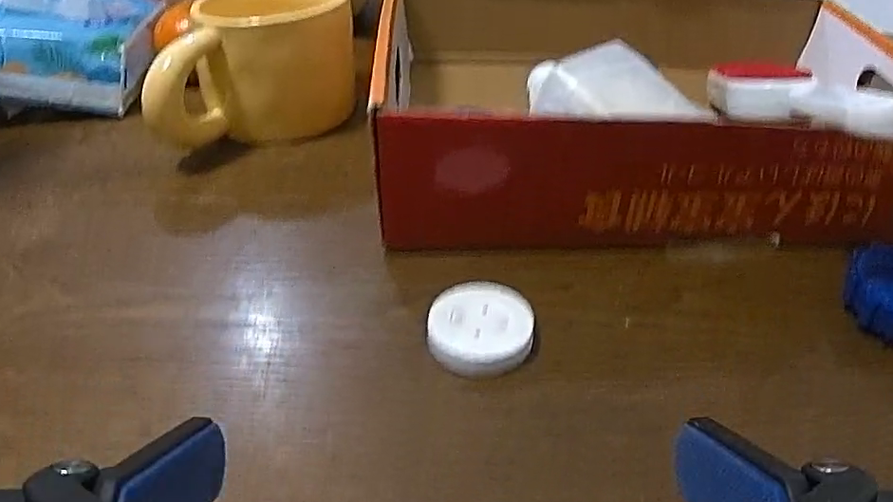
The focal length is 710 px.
Q: Zoomed in at the bottom of this image and scrolling up, which of the yellow mug or the white round disc comes into view first?
A: The white round disc
Q: If the yellow mug stays put and the white round disc is nudged so they touch, which way is the white round disc nudged, left or right, as the camera sees it?
A: Left
Q: If the image were flipped so that up becomes down, which side of the yellow mug would the white round disc be on, right or left?
A: Right
